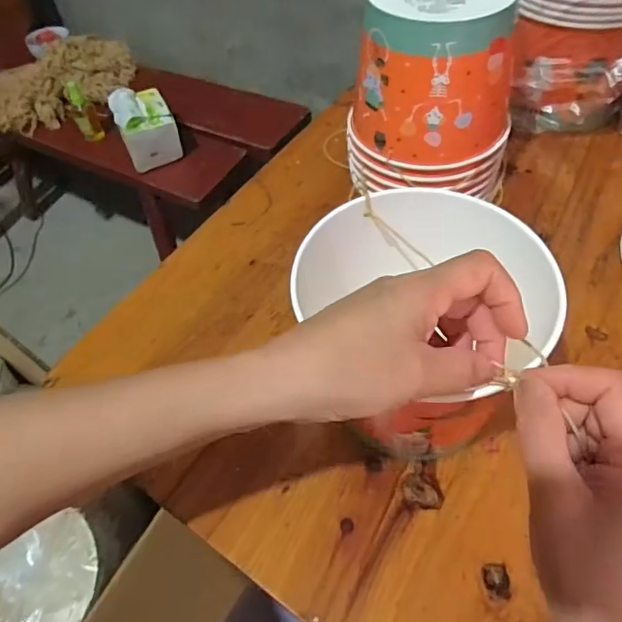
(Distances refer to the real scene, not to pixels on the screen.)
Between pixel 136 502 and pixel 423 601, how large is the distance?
0.451 metres

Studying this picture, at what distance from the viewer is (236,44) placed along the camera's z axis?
1.262 m

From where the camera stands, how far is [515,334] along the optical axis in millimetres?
265

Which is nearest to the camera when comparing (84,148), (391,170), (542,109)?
(391,170)

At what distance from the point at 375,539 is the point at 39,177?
1547mm

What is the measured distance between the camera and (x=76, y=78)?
1.040 meters

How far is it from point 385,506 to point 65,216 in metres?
1.562

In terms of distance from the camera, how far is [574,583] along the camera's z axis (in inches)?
9.22

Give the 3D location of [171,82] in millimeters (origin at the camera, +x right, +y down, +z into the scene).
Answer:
(-313, -512, 1102)

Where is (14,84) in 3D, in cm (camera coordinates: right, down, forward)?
(-61.9, -47.4, 102.3)

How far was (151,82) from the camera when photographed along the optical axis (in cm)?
109.5

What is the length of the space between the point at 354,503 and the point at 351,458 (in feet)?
0.103

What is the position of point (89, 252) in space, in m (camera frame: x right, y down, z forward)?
(-0.750, -0.200, 1.719)

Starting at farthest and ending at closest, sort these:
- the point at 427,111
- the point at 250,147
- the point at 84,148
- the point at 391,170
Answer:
the point at 84,148 → the point at 250,147 → the point at 391,170 → the point at 427,111

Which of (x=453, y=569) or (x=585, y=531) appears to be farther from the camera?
(x=453, y=569)

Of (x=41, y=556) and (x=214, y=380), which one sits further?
(x=41, y=556)

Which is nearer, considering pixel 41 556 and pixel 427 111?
pixel 427 111

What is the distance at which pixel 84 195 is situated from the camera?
5.412ft

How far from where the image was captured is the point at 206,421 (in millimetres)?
233

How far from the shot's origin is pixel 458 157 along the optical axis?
0.483 metres

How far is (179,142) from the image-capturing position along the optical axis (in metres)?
0.919

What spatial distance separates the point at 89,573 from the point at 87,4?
145.8 centimetres

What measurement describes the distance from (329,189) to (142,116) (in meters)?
0.470
